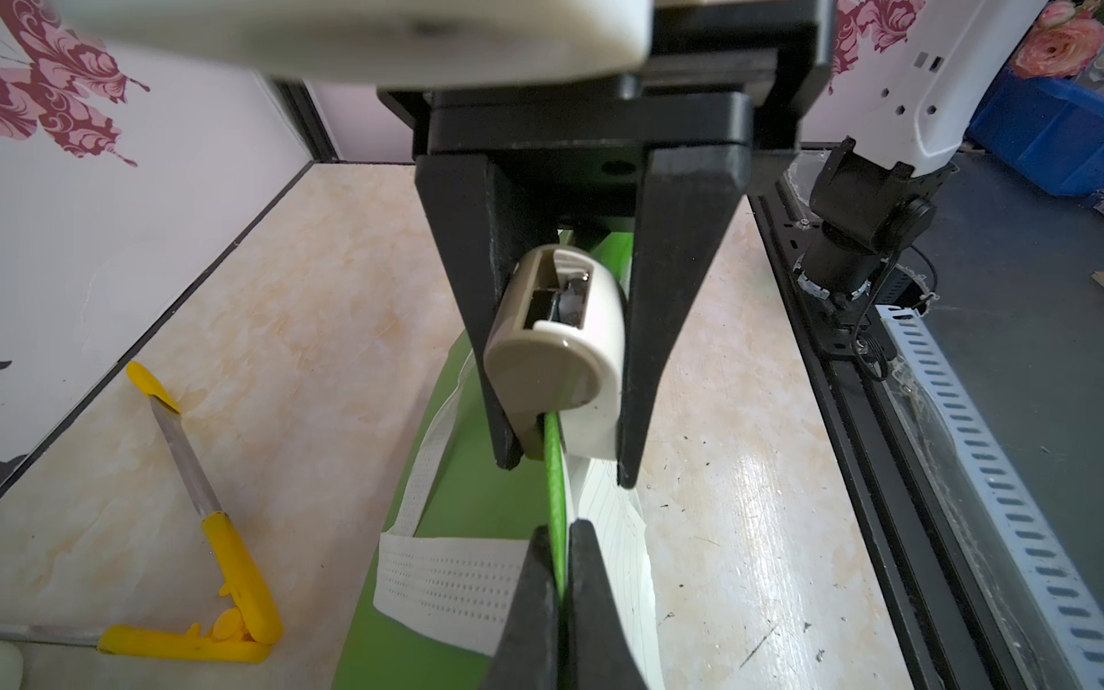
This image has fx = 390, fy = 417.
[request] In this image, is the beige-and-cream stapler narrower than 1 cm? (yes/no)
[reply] No
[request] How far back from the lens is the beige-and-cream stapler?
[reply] Around 8.3 cm
